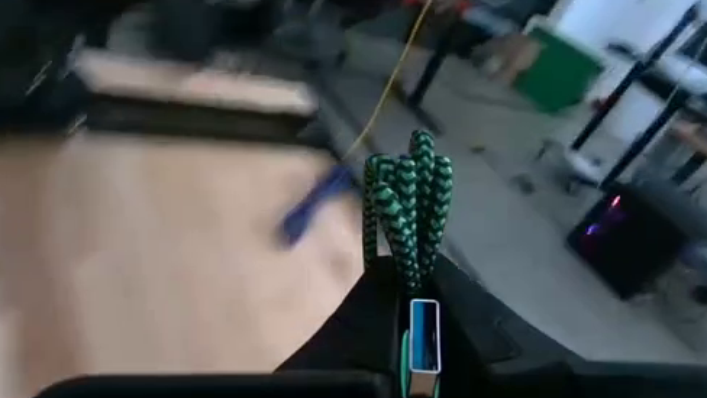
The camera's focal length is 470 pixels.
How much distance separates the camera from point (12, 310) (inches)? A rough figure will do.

about 13 inches

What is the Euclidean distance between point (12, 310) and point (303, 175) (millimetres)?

about 357 millimetres

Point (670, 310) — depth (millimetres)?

about 2674 millimetres

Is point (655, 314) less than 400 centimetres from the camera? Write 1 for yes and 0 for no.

1

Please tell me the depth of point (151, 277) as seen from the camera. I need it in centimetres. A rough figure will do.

about 41 centimetres

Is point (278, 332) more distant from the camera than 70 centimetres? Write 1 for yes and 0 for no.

0

